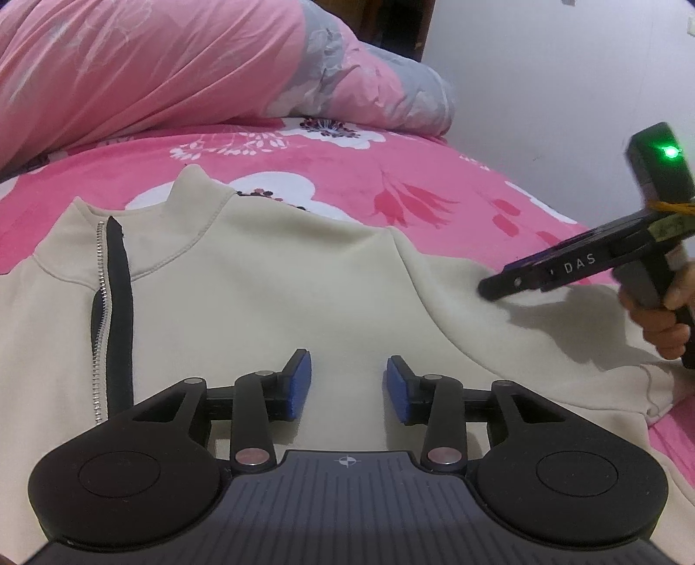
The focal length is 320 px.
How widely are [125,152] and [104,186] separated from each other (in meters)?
0.105

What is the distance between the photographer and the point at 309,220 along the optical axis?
0.216 meters

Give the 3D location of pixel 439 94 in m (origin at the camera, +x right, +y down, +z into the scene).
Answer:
(0.237, -0.497, 0.721)

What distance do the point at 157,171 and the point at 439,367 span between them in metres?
0.358

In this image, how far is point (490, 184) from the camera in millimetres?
522

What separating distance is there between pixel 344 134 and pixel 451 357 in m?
0.541

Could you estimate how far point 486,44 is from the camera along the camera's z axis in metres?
1.166

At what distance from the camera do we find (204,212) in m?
0.205

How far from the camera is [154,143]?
1.206ft

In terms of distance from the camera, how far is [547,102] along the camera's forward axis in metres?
1.017

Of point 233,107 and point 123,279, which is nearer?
point 123,279

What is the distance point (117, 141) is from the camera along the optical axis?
360 millimetres

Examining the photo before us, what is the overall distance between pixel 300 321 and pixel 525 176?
4.605 ft

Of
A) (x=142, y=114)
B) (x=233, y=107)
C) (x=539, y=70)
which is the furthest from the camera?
(x=539, y=70)

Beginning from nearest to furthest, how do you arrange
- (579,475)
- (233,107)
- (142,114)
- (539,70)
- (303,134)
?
(579,475), (142,114), (233,107), (303,134), (539,70)

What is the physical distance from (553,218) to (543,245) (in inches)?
5.46

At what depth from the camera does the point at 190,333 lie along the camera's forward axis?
14.7cm

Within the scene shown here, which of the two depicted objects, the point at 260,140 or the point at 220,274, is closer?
the point at 220,274

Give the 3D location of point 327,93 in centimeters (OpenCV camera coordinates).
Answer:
(-4.3, -37.8, 56.5)

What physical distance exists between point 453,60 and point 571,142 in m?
0.810

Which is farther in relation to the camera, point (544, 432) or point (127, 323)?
point (127, 323)

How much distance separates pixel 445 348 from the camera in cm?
16.9

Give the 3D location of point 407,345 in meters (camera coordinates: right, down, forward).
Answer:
(0.030, 0.033, 0.165)
